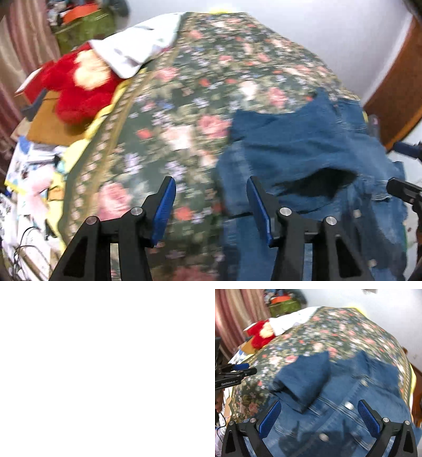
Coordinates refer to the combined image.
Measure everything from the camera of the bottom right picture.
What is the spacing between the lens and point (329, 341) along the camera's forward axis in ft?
1.297

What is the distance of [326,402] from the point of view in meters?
0.231

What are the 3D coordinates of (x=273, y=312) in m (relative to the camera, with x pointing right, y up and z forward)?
(-0.801, 1.092, 1.218)

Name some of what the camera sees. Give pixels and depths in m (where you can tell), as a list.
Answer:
- piled green box (284, 305): 1.074 m
- pink curtain (229, 311)

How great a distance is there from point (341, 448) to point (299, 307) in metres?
1.916

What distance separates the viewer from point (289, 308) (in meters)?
1.200

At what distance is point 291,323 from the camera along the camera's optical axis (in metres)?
0.548

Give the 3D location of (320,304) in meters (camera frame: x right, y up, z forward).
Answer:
(0.025, 1.184, 1.248)

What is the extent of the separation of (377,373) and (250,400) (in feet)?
1.599

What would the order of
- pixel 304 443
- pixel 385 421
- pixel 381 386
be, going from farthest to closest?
pixel 381 386, pixel 304 443, pixel 385 421

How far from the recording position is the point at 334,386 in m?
0.264

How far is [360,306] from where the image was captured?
966 millimetres

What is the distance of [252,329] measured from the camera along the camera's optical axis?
47.7 centimetres

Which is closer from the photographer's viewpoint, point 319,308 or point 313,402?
point 313,402

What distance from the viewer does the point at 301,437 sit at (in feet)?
0.558

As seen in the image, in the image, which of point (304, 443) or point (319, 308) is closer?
point (304, 443)

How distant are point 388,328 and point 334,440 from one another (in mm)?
1533

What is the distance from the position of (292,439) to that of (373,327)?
0.727m
